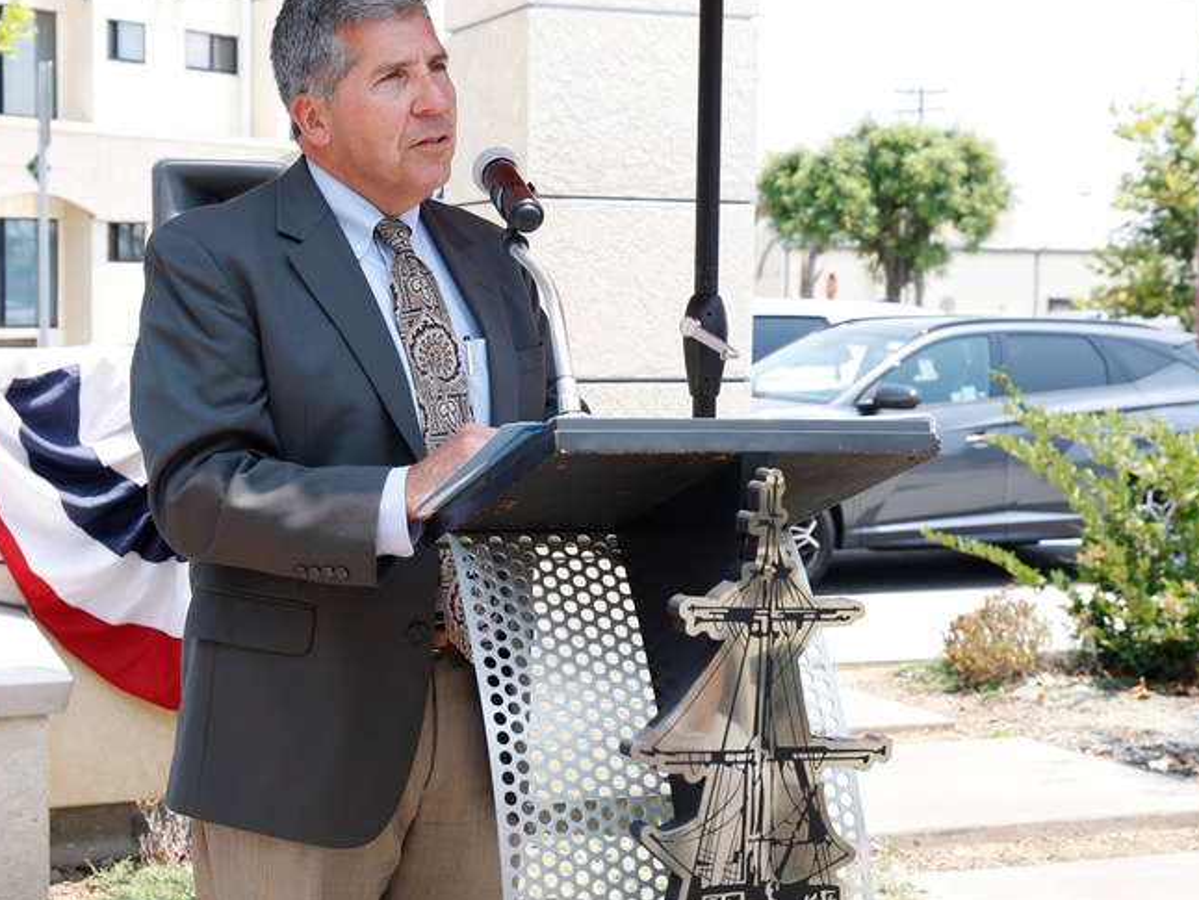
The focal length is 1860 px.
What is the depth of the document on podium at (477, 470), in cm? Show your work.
Edge pixels: (417, 515), (530, 421)
Real span across the view ≈ 15.0 cm
Span in the image = sqrt((530 - 417)^2 + (515 - 421)^2) = 147 px
Depth = focal length * real span / span in the image = 1860 * 15.0 / 147 = 189.8 cm
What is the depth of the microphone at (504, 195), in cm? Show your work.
Edge pixels: (484, 151), (531, 233)
Real span across the view ≈ 13.5 cm
Span in the image = sqrt((531 - 484)^2 + (233 - 151)^2) = 95 px
Depth = focal length * real span / span in the image = 1860 * 13.5 / 95 = 264.3 cm
